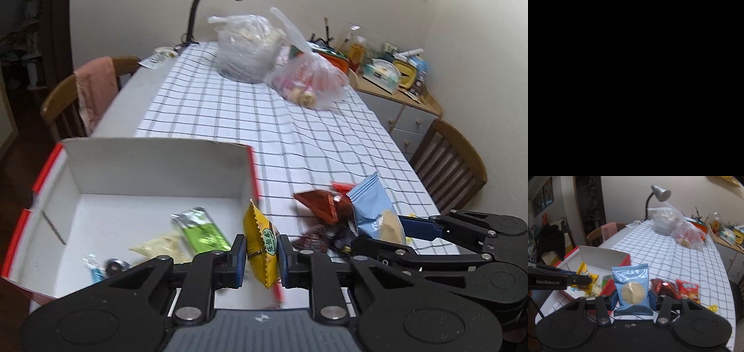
> Give me the range from the camera to the red packet at pixel (688, 291). Report lengths in centimeters.
approximately 29.7 centimeters
> Need depth of the light blue snack packet at pixel (631, 286) from the camera. Report lengths in centimeters.
approximately 13.5 centimeters
> please estimate depth for the point at (692, 298)
Report lengths in centimeters.
approximately 27.2 centimeters
